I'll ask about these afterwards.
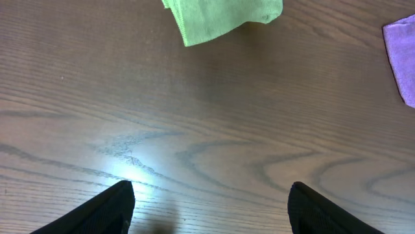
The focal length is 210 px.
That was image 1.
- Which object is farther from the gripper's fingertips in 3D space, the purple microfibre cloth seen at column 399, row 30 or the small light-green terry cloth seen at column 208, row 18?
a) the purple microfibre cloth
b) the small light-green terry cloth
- a)
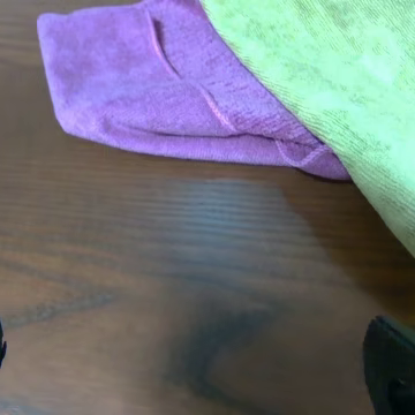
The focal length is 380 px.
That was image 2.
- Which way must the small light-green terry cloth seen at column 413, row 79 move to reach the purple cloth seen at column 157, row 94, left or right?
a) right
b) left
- b)
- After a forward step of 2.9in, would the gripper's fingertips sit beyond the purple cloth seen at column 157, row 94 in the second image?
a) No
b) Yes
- a)
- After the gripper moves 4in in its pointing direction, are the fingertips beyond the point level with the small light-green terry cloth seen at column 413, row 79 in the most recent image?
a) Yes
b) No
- b)
